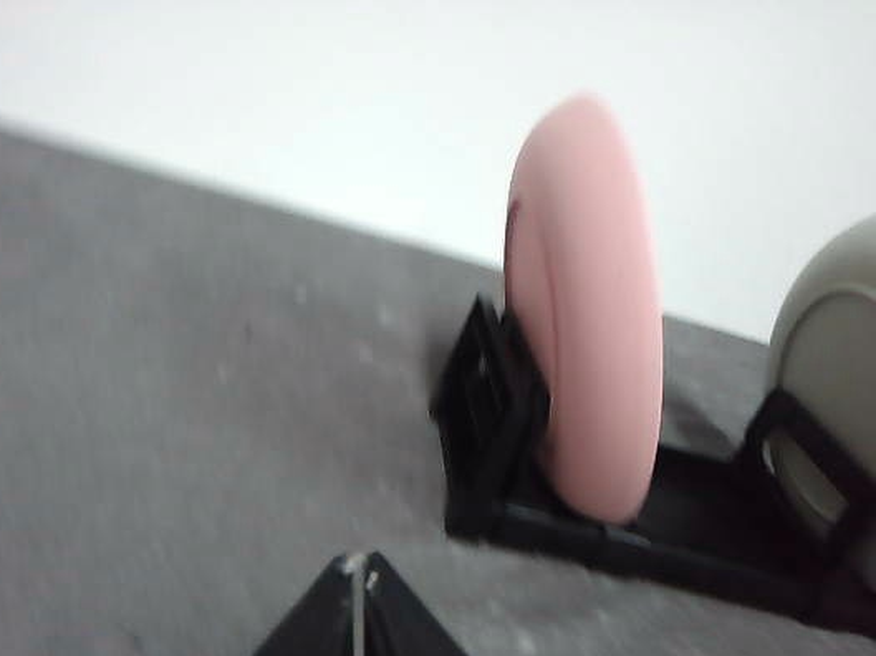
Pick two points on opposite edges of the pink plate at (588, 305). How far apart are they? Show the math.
Actual size ≈ 17.7 cm
Edge pixels: (557, 106), (613, 521)
Size in pixels = √((613 − 557)² + (521 − 106)²) = 419 px
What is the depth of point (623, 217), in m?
0.269
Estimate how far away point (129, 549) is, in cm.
28.3
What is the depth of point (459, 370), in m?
0.428
